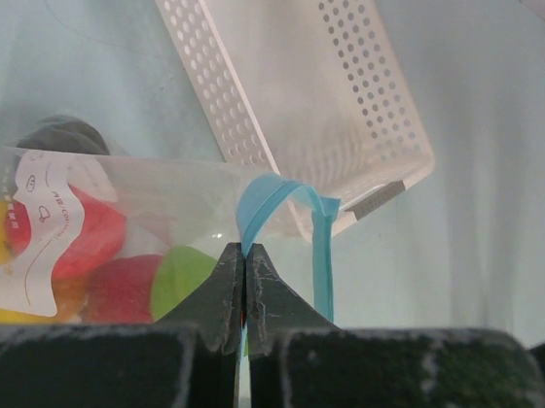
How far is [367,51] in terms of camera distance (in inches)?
19.04

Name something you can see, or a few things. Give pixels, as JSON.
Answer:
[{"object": "light-blue zipper strip", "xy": [275, 196]}]

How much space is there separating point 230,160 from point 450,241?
0.362m

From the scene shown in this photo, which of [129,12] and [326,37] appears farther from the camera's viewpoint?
[326,37]

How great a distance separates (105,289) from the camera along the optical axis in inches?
9.65

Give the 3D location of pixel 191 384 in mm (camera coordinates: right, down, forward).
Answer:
(-7, 15, 35)

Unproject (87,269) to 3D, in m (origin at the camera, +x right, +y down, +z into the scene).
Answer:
(-0.110, 0.039, 0.241)

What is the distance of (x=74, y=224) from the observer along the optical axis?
0.238 meters

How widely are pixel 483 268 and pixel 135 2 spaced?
0.582 m

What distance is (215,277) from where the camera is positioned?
11.0 centimetres

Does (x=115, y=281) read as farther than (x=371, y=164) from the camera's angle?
No

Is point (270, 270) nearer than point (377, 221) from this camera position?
Yes

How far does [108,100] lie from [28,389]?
0.368 meters

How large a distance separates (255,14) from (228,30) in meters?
0.045

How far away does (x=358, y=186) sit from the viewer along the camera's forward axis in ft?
1.585

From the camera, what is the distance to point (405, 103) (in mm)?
480

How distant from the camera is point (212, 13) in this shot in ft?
1.410

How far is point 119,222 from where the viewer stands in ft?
0.822
